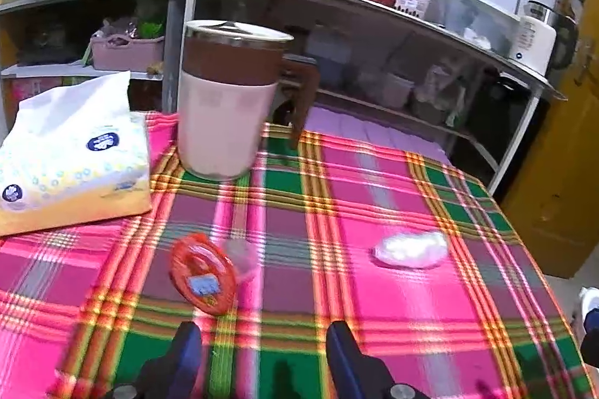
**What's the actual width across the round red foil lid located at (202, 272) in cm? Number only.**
4.8

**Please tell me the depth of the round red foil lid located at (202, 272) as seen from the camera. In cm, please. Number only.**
18.4

